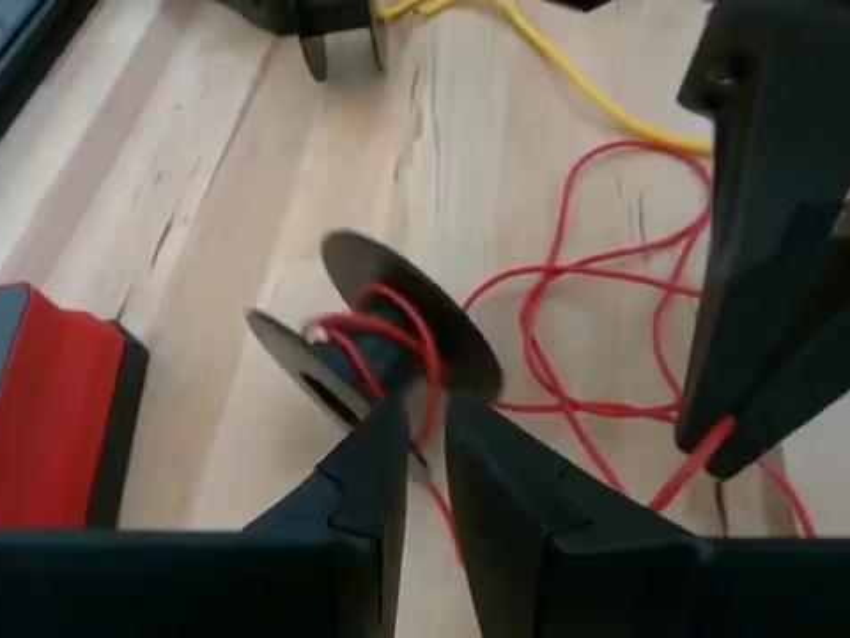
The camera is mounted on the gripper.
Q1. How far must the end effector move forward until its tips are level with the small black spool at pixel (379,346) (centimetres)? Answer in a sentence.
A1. Measured along the approach axis, the fingertips are short of the small black spool at pixel (379,346) by 4.1 centimetres.

